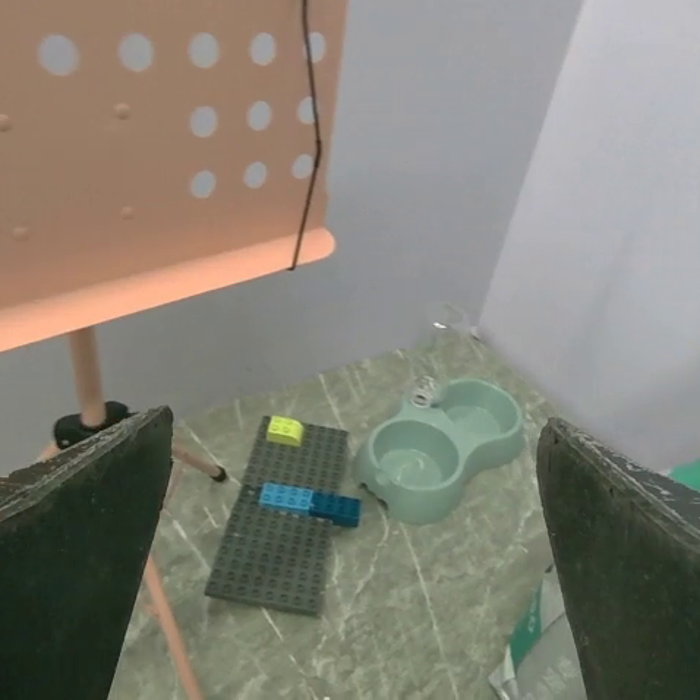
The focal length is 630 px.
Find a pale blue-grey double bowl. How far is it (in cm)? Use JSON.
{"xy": [451, 435], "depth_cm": 91.7}
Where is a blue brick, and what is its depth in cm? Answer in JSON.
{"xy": [287, 498], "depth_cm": 80.8}
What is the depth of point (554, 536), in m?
0.13
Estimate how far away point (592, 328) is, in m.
1.03
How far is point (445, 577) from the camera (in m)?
0.79
